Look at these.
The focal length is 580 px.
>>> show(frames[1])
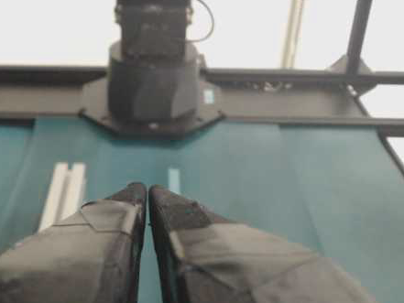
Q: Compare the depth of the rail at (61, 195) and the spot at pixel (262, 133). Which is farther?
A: The spot at pixel (262, 133)
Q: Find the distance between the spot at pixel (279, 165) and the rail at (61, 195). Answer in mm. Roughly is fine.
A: Approximately 267 mm
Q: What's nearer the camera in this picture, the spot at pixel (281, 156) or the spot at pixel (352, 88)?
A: The spot at pixel (281, 156)
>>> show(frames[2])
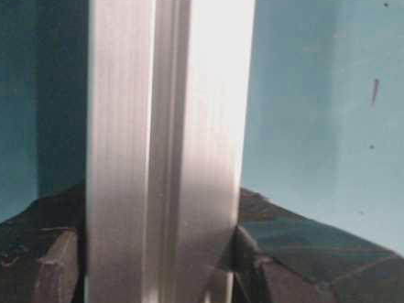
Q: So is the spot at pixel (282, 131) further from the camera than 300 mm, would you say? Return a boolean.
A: False
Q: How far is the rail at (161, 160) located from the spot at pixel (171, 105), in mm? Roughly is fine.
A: Approximately 11 mm
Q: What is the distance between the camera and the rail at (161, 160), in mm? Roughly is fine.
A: Approximately 115 mm
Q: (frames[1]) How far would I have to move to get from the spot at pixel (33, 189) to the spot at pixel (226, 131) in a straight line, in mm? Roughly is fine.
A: Approximately 275 mm
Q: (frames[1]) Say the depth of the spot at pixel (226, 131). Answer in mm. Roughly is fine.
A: Approximately 791 mm
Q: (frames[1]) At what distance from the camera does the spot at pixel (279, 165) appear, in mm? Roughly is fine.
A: Approximately 722 mm
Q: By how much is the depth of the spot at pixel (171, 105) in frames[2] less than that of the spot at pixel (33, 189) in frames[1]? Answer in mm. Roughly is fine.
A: 531 mm
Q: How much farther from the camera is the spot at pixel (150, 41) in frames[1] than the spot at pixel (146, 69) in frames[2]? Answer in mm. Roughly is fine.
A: 587 mm
